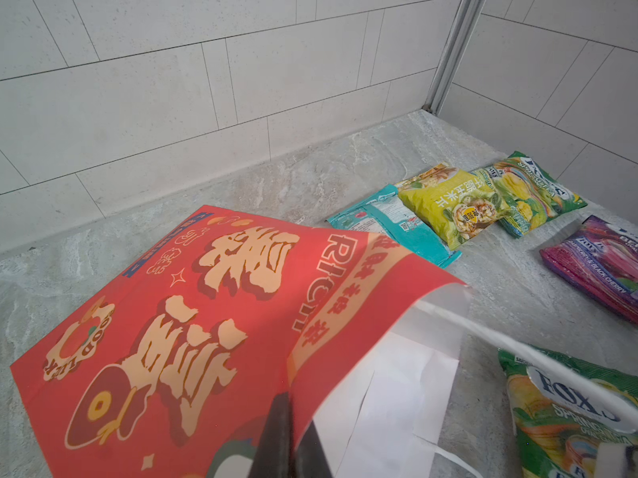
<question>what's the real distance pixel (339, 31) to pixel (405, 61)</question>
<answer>0.191 m</answer>
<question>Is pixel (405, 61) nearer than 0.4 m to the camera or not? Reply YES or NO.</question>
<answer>NO</answer>
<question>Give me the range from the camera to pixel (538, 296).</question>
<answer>0.376 m</answer>
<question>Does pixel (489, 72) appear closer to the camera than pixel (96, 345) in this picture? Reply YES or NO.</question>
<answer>NO</answer>
